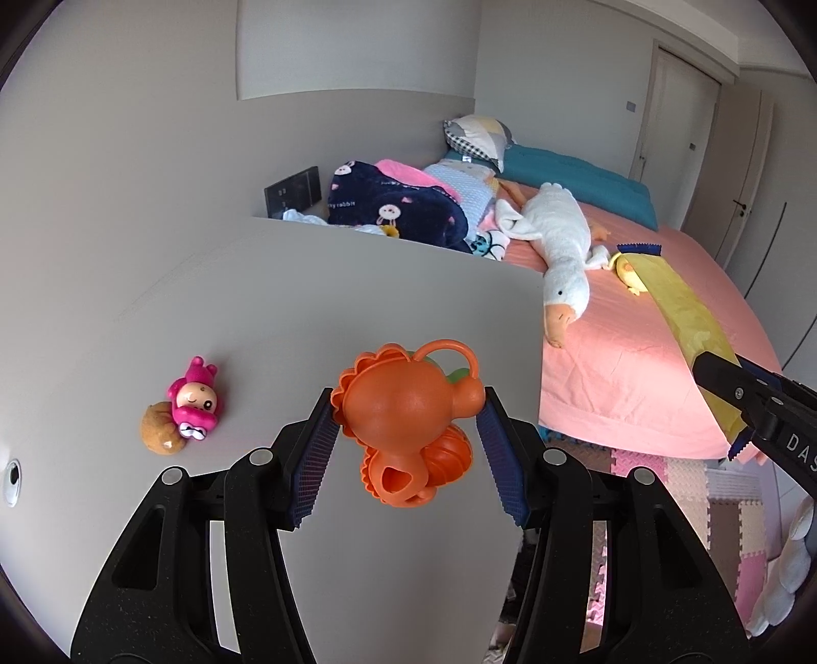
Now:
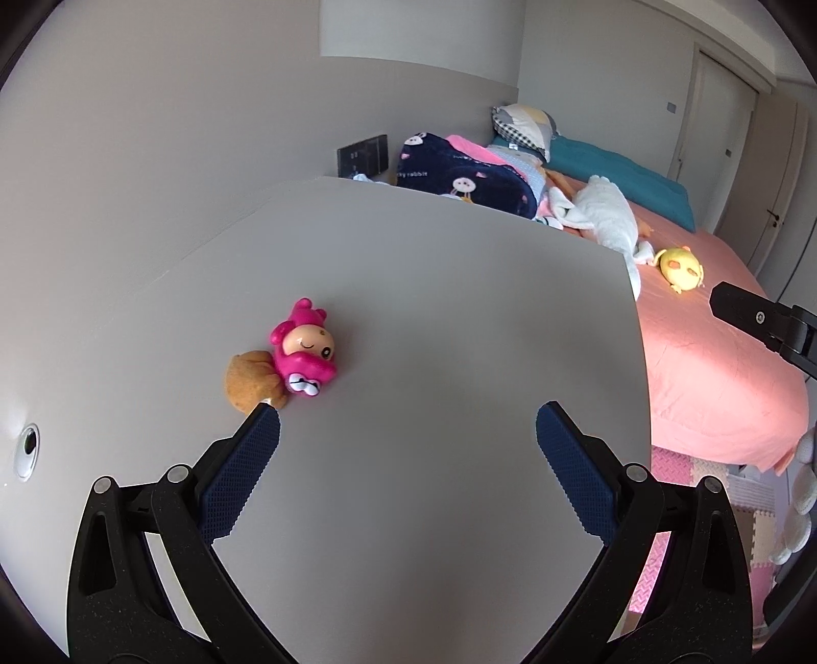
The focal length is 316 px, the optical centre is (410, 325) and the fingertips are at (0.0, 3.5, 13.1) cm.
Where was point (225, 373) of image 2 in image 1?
[141, 421]
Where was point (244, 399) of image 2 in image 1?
[152, 442]
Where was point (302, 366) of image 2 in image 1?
[187, 417]
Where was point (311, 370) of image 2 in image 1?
[194, 420]
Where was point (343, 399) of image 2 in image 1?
[227, 442]
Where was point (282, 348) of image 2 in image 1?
[175, 401]
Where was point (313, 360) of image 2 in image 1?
[196, 412]
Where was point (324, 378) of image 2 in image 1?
[207, 425]
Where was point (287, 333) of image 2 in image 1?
[179, 390]
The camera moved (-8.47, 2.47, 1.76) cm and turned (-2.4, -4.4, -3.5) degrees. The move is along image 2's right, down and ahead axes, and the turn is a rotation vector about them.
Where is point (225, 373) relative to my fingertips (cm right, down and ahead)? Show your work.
Same point in image 1: (141, 421)
Lens distortion: too large to triangulate
Depth by eye ≈ 20.0 cm
Right of the camera ≈ -13.5 cm
Down from the camera ≈ 3.5 cm
Offset = (right, down, depth) - fingertips = (-13.5, 3.5, 20.0) - (0.0, 3.5, 13.1) = (-13.5, 0.0, 6.9) cm
Between the fingers? no
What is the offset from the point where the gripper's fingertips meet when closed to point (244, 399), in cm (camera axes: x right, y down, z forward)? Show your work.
Same point in image 1: (152, 442)
Lens distortion: too large to triangulate
Depth by eye ≈ 15.8 cm
Right of the camera ≈ -9.4 cm
Down from the camera ≈ 4.2 cm
Offset = (right, down, depth) - fingertips = (-9.4, 4.2, 15.8) - (0.0, 3.5, 13.1) = (-9.4, 0.7, 2.7) cm
Between the fingers? no
